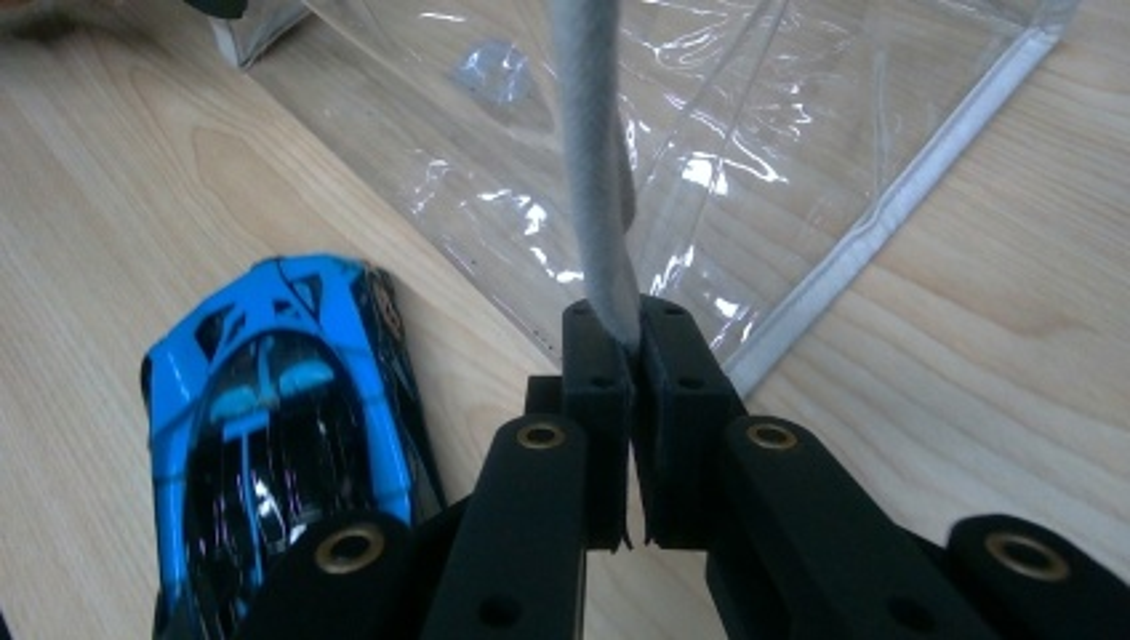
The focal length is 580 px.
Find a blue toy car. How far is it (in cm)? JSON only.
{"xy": [273, 433], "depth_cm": 14.1}
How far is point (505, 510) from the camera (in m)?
0.06
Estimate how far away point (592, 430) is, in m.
0.08
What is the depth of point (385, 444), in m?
0.14
